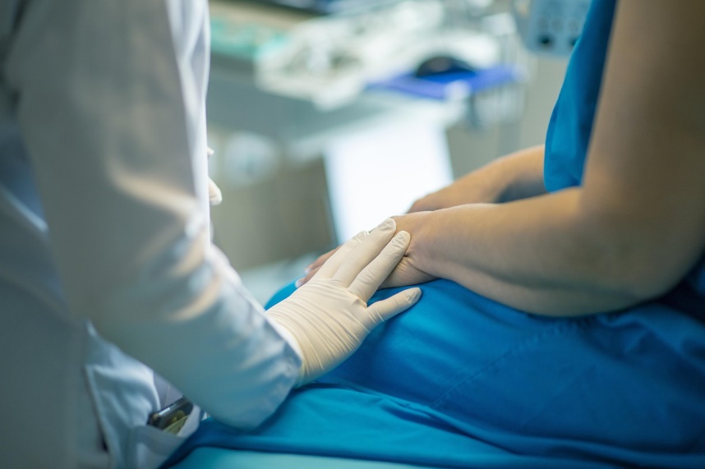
distance camera to the white latex glove located at (343, 301) = 1152 millimeters
the point at (699, 137) camera distance = 967 millimeters
camera depth of the point at (475, 232) = 1106 millimeters
the point at (80, 267) distance from viewpoint = 981 millimeters
the point at (699, 137) ↔ the white latex glove located at (343, 301) distance = 356 millimeters
the point at (114, 196) depth = 967 millimeters
